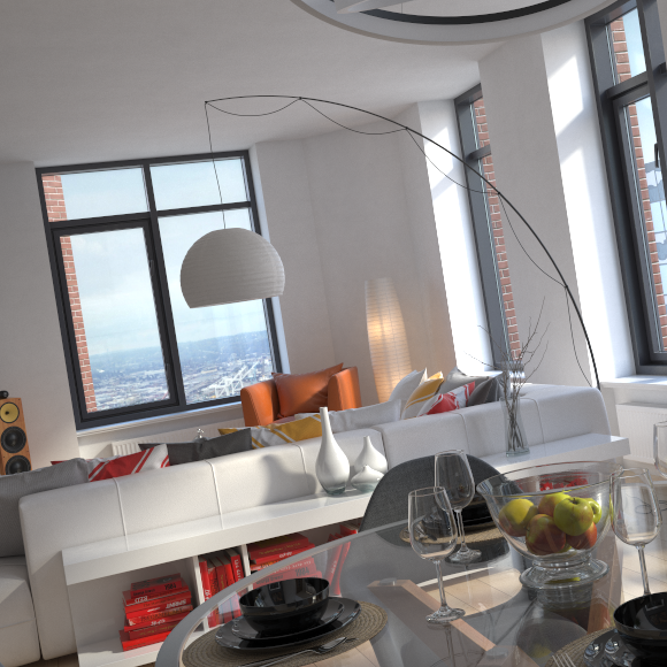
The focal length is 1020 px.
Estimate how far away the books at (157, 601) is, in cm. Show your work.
Edge pixels: (123, 609), (191, 595)
Actual size ≈ 29.1 cm
Size in pixels = sqrt((191 - 123)^2 + (609 - 595)^2) = 69 px
Distance = focal length * actual size / size in pixels = 1020 * 29.1 / 69 = 430.2 cm
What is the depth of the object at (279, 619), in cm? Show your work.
Edge pixels: (216, 638), (359, 604)
Actual size ≈ 25.8 cm
Size in pixels = sqrt((359 - 216)^2 + (638 - 604)^2) = 147 px
Distance = focal length * actual size / size in pixels = 1020 * 25.8 / 147 = 179.0 cm
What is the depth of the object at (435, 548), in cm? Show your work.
Edge pixels: (427, 487), (444, 624)
Actual size ≈ 23.9 cm
Size in pixels = sqrt((444 - 427)^2 + (624 - 487)^2) = 138 px
Distance = focal length * actual size / size in pixels = 1020 * 23.9 / 138 = 176.7 cm
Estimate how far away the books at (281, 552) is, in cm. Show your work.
Edge pixels: (251, 569), (313, 544)
Actual size ≈ 29.3 cm
Size in pixels = sqrt((313 - 251)^2 + (569 - 544)^2) = 67 px
Distance = focal length * actual size / size in pixels = 1020 * 29.3 / 67 = 446.1 cm
